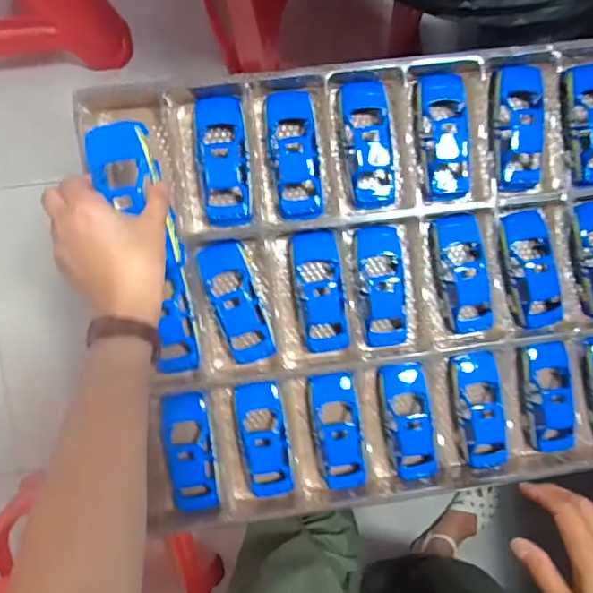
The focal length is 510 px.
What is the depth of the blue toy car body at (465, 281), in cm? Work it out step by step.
Edge pixels: (450, 215), (472, 332)
Actual span ≈ 13.1 cm
Span in the image = √((472 - 450)² + (332 - 215)²) = 119 px
Distance = focal length · actual span / span in the image = 510 · 13.1 / 119 = 56.1 cm
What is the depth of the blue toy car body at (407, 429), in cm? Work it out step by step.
Edge pixels: (398, 364), (415, 481)
Actual span ≈ 13.1 cm
Span in the image = √((415 - 398)² + (481 - 364)²) = 118 px
Distance = focal length · actual span / span in the image = 510 · 13.1 / 118 = 56.6 cm
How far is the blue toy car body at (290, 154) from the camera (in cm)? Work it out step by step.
Edge pixels: (285, 90), (301, 219)
Actual span ≈ 13.6 cm
Span in the image = √((301 - 285)² + (219 - 90)²) = 130 px
Distance = focal length · actual span / span in the image = 510 · 13.6 / 130 = 53.4 cm
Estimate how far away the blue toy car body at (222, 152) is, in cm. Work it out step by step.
Edge pixels: (215, 95), (229, 226)
Actual span ≈ 13.6 cm
Span in the image = √((229 - 215)² + (226 - 95)²) = 132 px
Distance = focal length · actual span / span in the image = 510 · 13.6 / 132 = 52.5 cm
